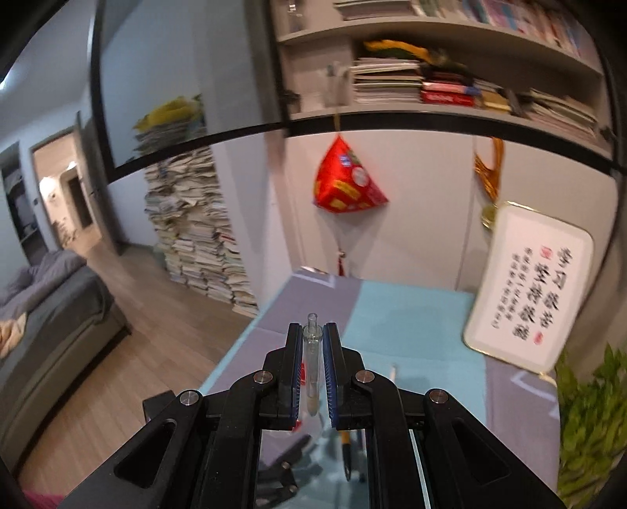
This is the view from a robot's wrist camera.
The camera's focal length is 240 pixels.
Query: In terms of depth, which comes first from the camera: point (233, 206) or point (386, 129)?
Result: point (386, 129)
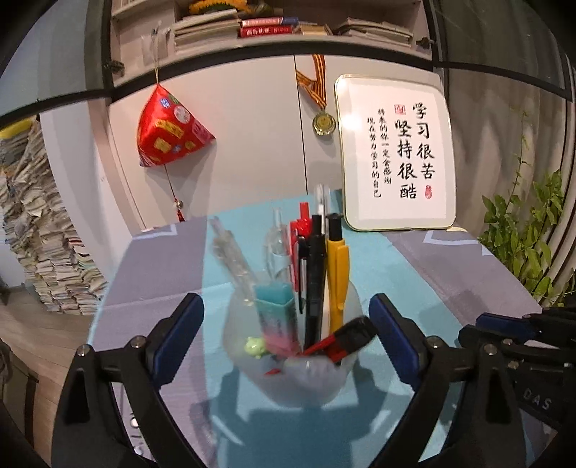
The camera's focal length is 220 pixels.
Query: In terms of depth, which comes first from the camera: point (255, 147) or point (390, 338)?
Result: point (390, 338)
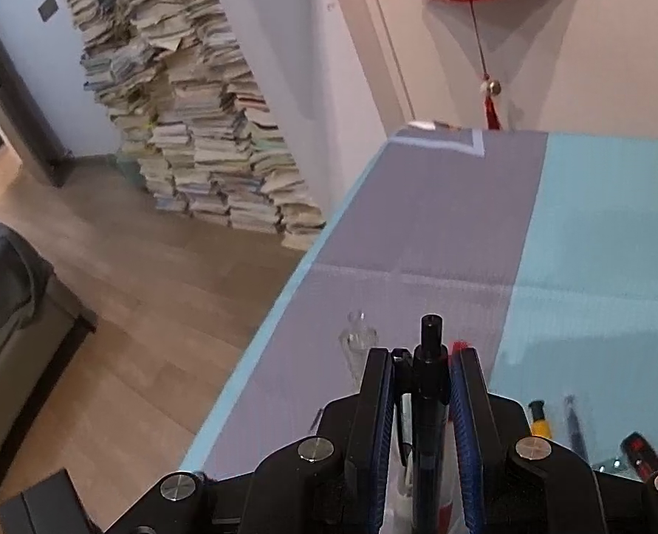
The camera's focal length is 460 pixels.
Query: In terms of depth, which comes first from the camera: point (163, 492) or point (354, 110)?
Result: point (163, 492)
